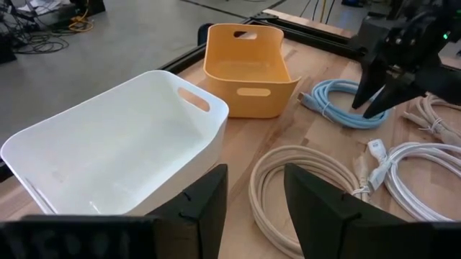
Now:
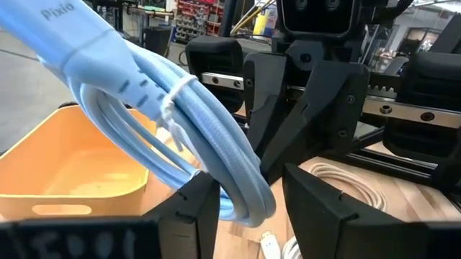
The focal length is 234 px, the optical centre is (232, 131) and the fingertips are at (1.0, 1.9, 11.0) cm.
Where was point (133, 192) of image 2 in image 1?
[292, 83]
